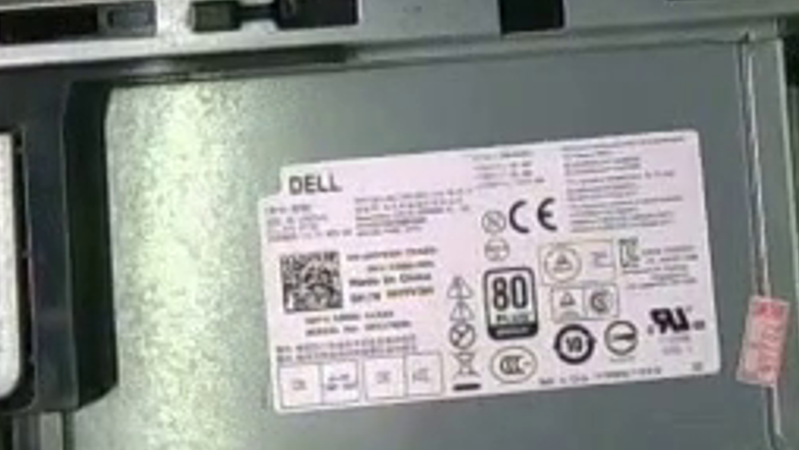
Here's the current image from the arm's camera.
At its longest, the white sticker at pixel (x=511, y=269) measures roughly 7.7 centimetres.
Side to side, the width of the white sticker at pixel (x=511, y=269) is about 4.2 centimetres.
